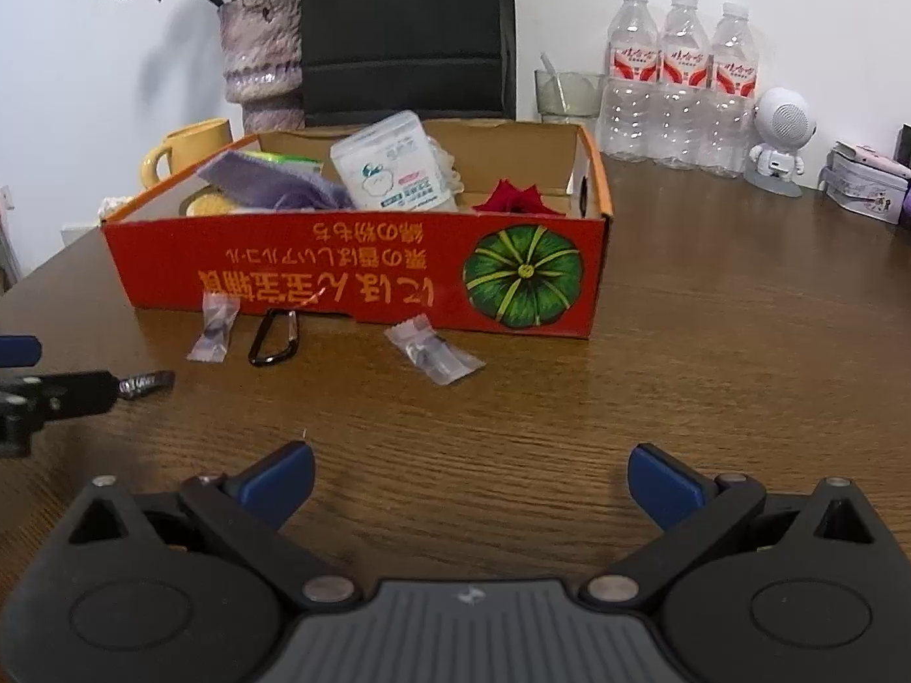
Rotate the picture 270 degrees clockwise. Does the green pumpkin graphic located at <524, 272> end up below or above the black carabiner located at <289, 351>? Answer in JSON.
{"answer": "above"}

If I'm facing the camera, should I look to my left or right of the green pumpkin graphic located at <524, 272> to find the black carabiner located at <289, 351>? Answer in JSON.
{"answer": "right"}

